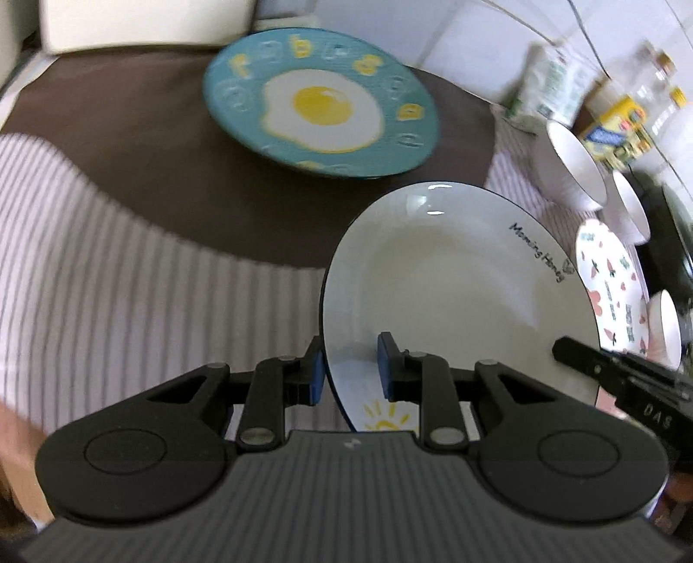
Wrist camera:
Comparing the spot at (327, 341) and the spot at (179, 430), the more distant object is the spot at (327, 341).
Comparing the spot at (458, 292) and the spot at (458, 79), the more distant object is the spot at (458, 79).
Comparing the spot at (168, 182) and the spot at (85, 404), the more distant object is the spot at (168, 182).
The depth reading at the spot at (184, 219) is 18.6 cm.
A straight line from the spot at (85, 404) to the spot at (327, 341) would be 15.1 cm long.
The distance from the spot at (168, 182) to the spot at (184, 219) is 3.4 cm.
